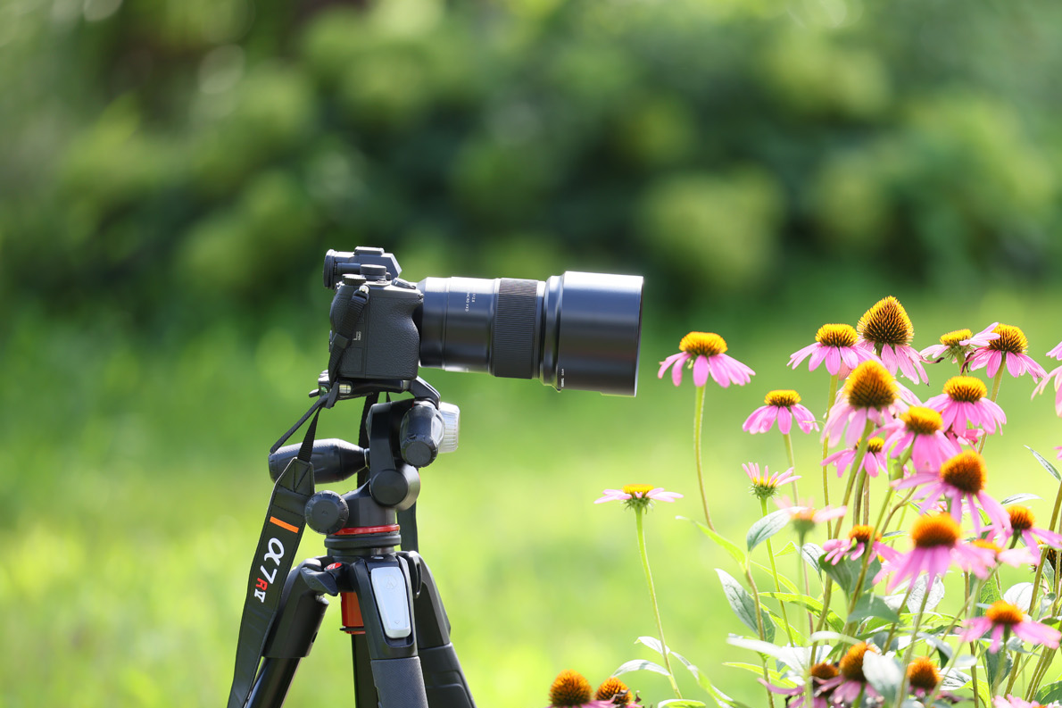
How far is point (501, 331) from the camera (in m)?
2.815
